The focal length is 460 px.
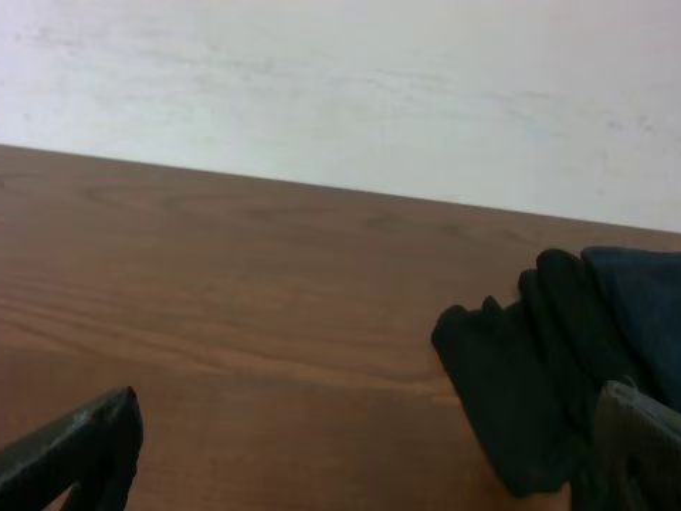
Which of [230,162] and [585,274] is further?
[230,162]

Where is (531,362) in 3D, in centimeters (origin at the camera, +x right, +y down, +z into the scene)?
(14.2, 8.0, 33.5)

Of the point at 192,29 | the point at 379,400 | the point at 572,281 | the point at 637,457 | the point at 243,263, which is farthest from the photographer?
the point at 192,29

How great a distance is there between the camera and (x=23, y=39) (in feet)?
1.859

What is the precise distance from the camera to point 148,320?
36.5cm

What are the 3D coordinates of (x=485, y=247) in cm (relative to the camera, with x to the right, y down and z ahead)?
(16.6, -0.9, 51.6)

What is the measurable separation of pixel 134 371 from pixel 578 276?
1.181 ft

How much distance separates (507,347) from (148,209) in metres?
0.399

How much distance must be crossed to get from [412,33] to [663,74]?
0.956 feet

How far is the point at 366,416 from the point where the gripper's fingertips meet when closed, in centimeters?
22.0

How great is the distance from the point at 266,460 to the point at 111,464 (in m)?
0.199

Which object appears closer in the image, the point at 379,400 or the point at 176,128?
the point at 379,400

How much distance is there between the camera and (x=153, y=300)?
0.386 metres

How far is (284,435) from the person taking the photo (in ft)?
0.938

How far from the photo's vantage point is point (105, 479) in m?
0.086

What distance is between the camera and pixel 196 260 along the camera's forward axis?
441 mm

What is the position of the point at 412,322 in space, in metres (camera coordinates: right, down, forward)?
(0.061, 0.057, 0.390)

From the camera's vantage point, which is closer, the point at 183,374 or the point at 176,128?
the point at 183,374

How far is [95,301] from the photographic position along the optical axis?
378mm

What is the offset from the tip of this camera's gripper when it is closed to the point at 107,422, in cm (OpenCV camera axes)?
(-4.7, -0.4, -0.9)

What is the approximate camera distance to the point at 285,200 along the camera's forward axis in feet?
1.872

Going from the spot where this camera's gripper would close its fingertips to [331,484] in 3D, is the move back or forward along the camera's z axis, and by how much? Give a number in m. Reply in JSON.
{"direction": "forward", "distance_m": 0.166}

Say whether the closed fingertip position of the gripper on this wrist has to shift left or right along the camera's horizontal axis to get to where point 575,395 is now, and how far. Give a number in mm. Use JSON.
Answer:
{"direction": "right", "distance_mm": 157}

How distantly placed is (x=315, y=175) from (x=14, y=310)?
36.3 cm

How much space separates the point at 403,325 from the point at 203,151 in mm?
380

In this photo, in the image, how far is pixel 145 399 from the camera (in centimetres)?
30.0

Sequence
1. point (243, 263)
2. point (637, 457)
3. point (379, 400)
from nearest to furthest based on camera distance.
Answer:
point (637, 457) → point (379, 400) → point (243, 263)
